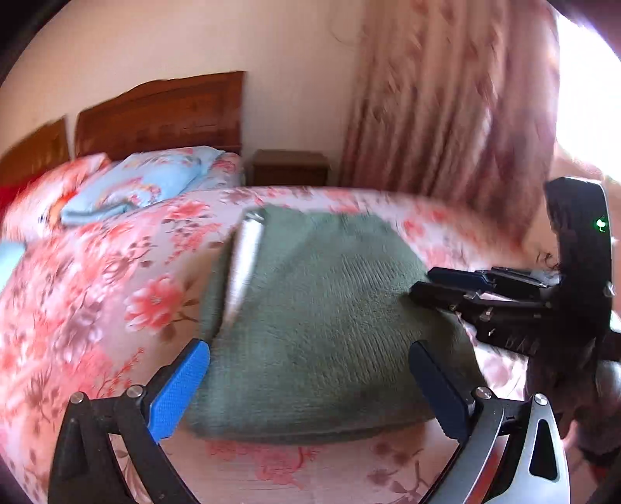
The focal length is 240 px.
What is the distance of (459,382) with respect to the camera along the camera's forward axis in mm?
72

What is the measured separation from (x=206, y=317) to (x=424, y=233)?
37.8 centimetres

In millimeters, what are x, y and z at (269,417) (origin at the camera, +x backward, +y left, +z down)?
(-105, 20, 76)

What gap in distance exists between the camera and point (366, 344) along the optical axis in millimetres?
135

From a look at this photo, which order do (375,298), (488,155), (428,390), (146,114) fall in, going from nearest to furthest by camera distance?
(428,390) → (375,298) → (488,155) → (146,114)

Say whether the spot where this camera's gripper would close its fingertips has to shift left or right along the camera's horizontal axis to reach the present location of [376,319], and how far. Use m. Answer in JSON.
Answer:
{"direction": "right", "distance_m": 0.045}

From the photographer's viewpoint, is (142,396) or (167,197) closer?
(142,396)

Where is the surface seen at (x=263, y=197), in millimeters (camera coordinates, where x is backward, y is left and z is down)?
(-423, 84, -134)

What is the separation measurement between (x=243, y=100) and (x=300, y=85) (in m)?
0.41

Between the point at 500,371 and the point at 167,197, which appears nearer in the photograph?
the point at 500,371

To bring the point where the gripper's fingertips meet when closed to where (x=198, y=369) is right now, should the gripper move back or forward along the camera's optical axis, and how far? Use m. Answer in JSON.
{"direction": "back", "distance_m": 0.034}

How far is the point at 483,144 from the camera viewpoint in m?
0.43

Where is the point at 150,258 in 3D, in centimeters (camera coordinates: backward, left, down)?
(-27.1, 21.3, -1.6)

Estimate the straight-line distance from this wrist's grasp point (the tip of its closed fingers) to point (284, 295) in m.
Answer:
0.04

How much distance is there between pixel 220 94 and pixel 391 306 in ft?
5.50

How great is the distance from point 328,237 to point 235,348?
139mm

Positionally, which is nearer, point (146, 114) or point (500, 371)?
point (500, 371)

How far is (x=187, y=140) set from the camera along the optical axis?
129.3 cm

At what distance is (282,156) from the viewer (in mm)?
1436

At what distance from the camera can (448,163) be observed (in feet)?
1.81

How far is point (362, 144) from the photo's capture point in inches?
48.32

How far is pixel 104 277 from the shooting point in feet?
0.75

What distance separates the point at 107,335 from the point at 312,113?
1721 mm

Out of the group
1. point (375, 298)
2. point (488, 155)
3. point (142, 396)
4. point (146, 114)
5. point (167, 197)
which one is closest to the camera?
point (142, 396)

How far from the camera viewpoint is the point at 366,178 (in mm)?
1224

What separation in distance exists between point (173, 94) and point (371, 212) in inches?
64.63

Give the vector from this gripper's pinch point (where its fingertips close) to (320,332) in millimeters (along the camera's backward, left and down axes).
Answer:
(-10, -7, 3)
